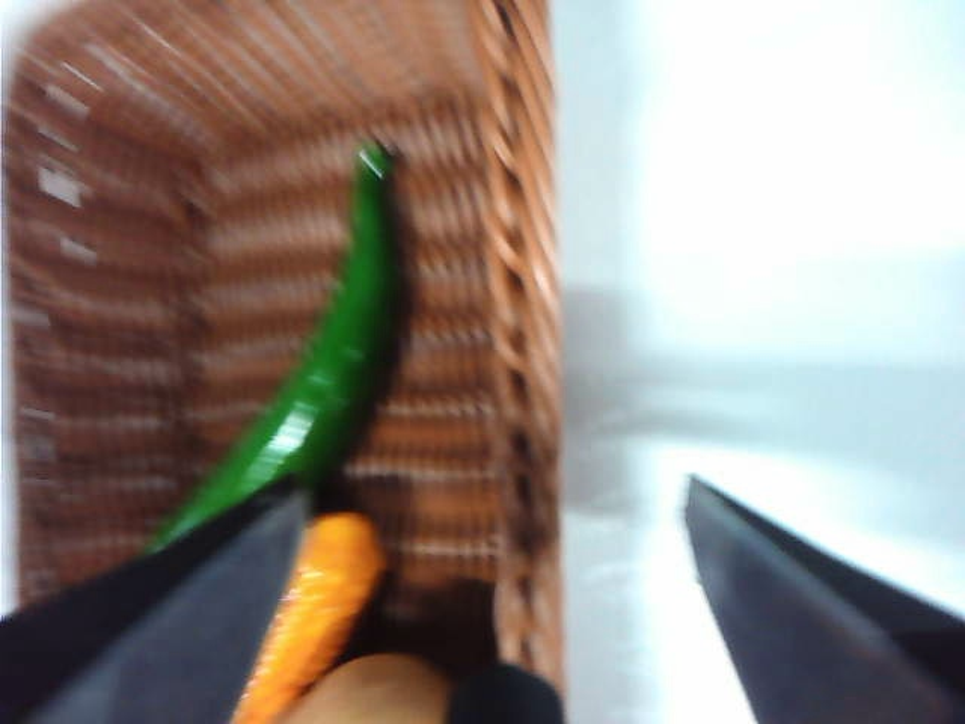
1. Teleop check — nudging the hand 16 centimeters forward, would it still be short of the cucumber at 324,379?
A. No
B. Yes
A
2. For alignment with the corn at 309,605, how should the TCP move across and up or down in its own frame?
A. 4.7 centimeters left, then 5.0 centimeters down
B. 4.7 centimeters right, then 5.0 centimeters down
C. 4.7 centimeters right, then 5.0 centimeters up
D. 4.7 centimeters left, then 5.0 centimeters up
A
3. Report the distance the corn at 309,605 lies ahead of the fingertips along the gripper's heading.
2.5 centimeters.
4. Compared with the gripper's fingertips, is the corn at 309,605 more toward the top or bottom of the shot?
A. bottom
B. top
A
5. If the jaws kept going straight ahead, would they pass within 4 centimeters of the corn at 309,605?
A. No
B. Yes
A
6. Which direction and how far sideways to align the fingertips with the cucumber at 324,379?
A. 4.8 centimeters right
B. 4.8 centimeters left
B
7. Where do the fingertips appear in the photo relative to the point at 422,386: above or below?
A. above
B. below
B
